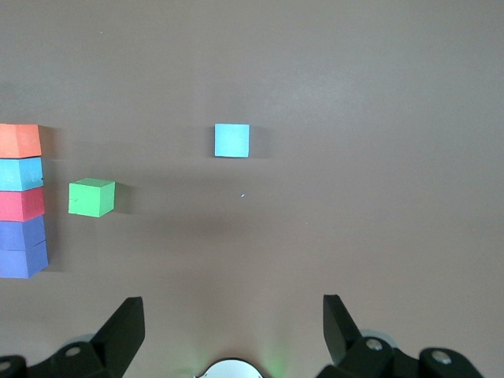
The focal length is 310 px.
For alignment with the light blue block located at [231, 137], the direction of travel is left.
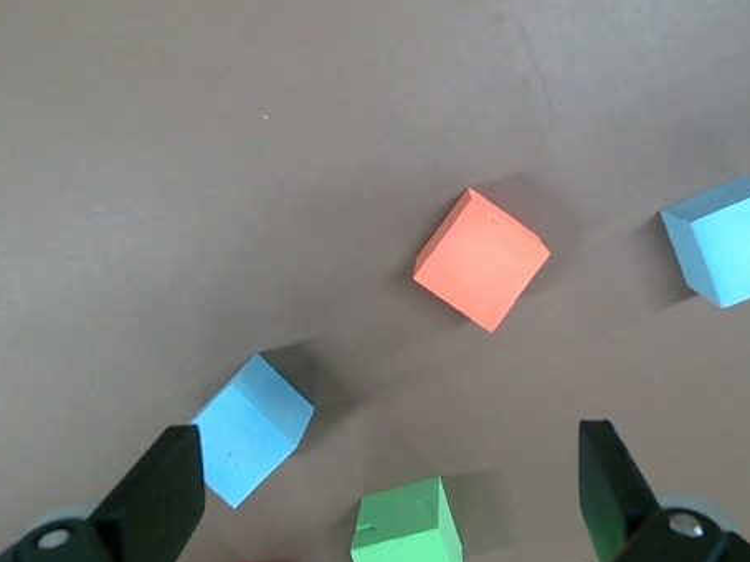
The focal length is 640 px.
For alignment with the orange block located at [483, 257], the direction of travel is right.
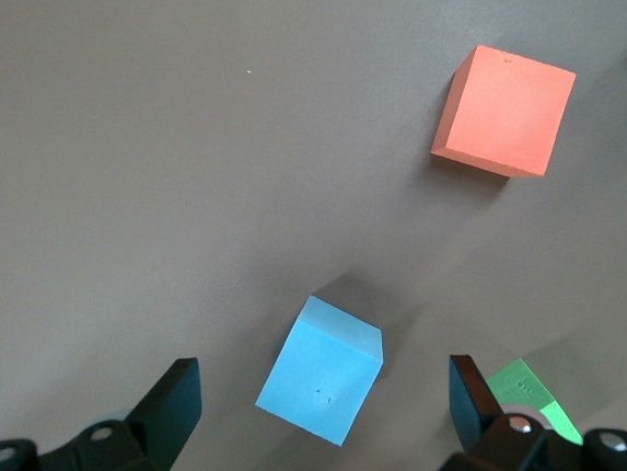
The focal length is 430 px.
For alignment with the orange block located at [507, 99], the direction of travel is right.
